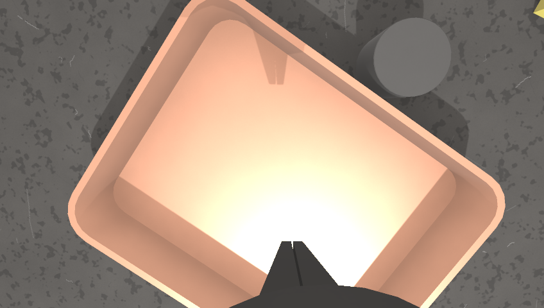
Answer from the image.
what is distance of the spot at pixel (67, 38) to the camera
It's about 24 cm away.
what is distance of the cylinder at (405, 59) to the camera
It's about 19 cm away.
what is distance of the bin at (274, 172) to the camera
It's about 24 cm away.
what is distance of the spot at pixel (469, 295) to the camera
It's about 26 cm away.
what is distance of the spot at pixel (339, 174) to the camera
It's about 24 cm away.
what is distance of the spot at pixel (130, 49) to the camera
It's about 24 cm away.
